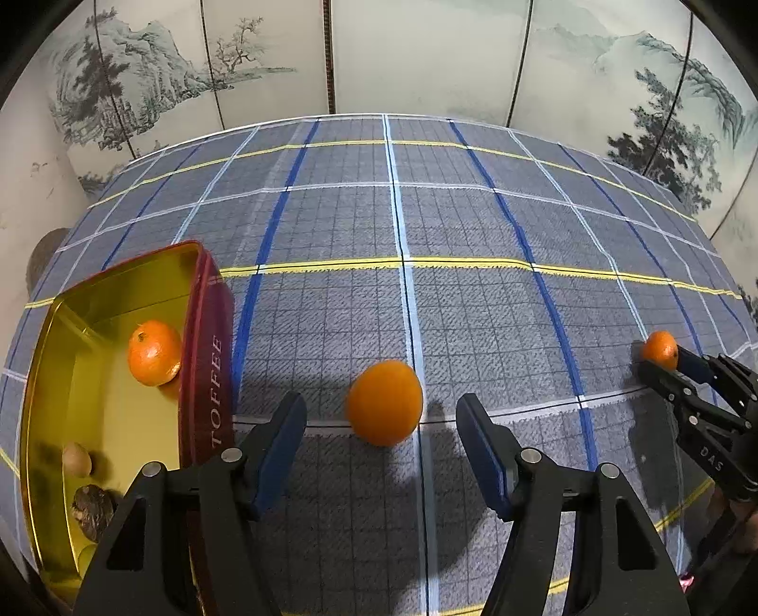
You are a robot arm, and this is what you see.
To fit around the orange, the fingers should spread 36 mm.
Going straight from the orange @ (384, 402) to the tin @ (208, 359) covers 88 mm.
